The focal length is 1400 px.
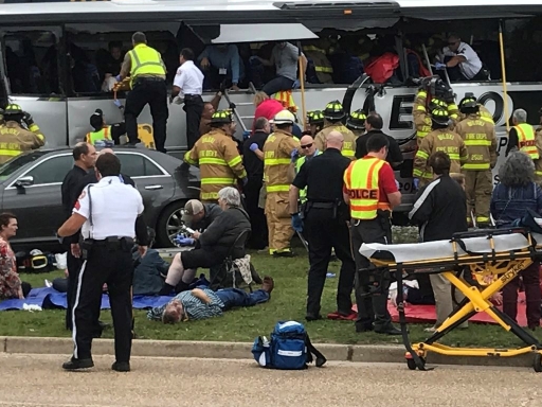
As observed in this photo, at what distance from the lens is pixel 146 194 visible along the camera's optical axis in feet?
61.9

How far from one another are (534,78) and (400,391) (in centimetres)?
1116

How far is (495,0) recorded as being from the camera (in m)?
21.2

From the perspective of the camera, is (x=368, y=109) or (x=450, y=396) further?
(x=368, y=109)

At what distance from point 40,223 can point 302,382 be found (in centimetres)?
784

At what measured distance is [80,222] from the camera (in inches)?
471

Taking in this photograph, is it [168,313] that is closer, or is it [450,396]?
[450,396]

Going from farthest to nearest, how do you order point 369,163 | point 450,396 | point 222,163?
point 222,163 → point 369,163 → point 450,396

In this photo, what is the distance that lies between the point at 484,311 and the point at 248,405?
8.97 ft

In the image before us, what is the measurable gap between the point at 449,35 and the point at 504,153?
83.3 inches

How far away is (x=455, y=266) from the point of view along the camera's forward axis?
12.0m

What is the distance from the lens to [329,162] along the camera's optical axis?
13.9 m

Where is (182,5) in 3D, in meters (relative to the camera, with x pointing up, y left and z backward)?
(2.94, 1.31, -21.09)

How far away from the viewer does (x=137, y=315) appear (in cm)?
1510

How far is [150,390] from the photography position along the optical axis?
11.1 m

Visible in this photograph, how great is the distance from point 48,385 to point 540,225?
4476 millimetres

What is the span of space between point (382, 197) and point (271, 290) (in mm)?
3048

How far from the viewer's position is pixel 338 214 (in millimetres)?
13929

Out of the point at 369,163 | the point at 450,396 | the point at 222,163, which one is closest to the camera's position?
the point at 450,396

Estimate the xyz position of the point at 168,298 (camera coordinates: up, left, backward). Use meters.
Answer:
(-1.05, 1.13, -15.63)

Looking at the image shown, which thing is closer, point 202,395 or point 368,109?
point 202,395

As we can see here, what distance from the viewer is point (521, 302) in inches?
602

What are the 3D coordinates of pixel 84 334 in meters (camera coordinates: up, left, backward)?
(-1.12, 1.60, -12.14)
